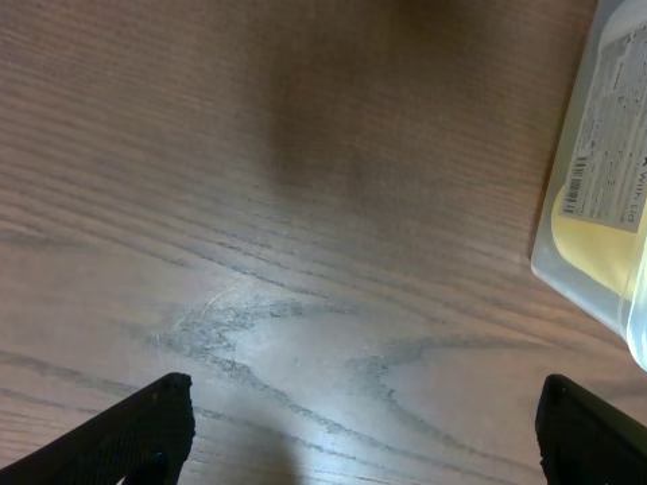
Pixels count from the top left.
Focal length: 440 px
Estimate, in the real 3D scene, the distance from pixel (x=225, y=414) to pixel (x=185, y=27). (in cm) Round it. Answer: 19
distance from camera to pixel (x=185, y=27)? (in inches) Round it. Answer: 8
